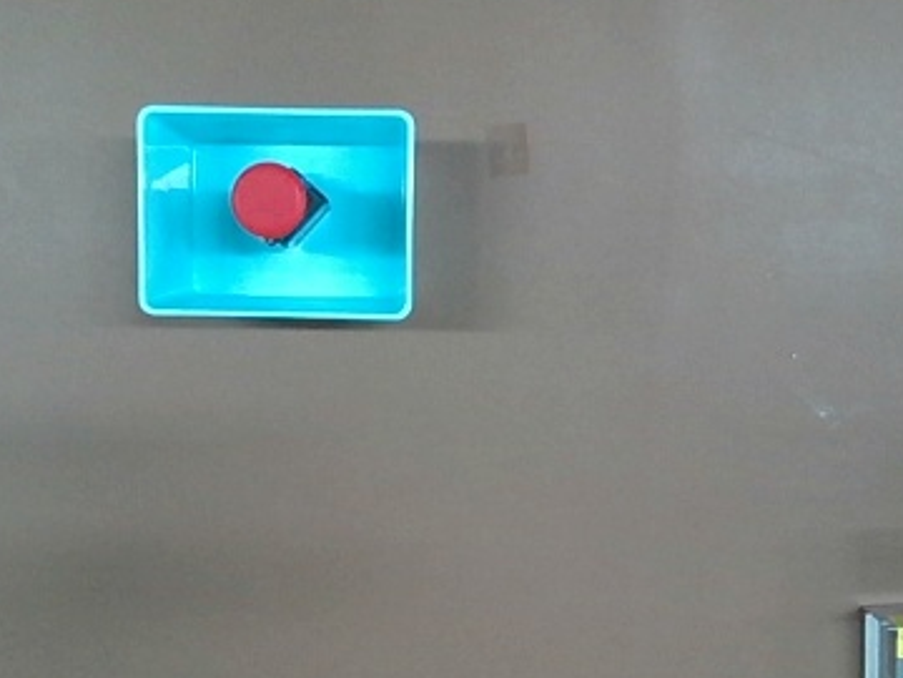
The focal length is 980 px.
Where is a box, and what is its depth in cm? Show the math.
Pixel: (367, 242)
Opposite edges: (139, 213), (412, 213)
Size in pixels = 412 - 139 = 273 px
Physical size ≈ 15.3 cm
Distance from the camera = focal length × physical size / size in pixels = 980 × 15.3 / 273 = 54.9 cm
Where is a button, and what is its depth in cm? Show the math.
Pixel: (267, 202)
Opposite edges: (239, 174), (303, 230)
Size in pixels = √((303 - 239)² + (230 - 174)²) = 85 px
Physical size ≈ 4.2 cm
Distance from the camera = focal length × physical size / size in pixels = 980 × 4.2 / 85 = 48.4 cm
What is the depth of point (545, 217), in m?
0.572
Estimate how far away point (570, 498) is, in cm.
58.8
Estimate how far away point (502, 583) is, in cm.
59.4
